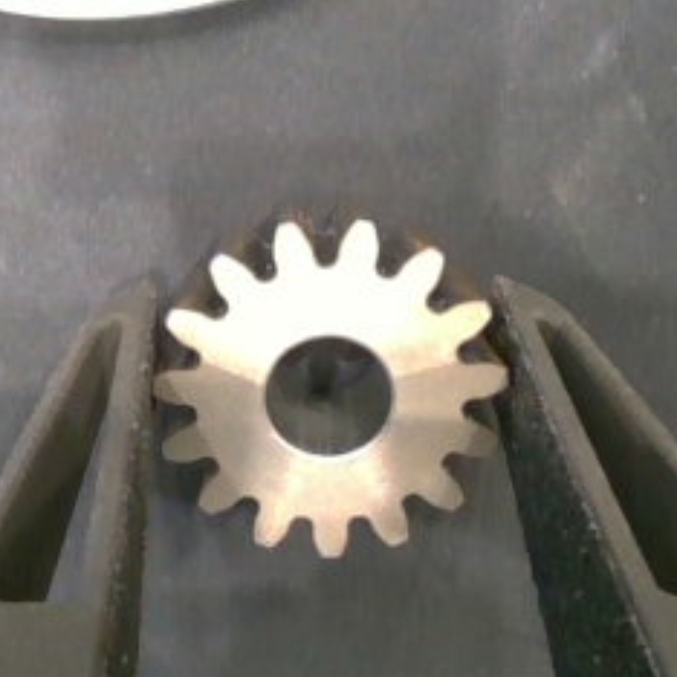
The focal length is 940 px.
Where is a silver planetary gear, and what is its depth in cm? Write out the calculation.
Position in the image: (331, 325)
Edges: (307, 518), (358, 221)
Size in pixels = sqrt((358 - 307)^2 + (518 - 221)^2) = 301 px
Actual size ≈ 3.8 cm
Distance = focal length * actual size / size in pixels = 940 * 3.8 / 301 = 11.9 cm
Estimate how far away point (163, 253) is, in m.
0.13
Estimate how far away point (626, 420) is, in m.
0.10
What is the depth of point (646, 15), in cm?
11.7
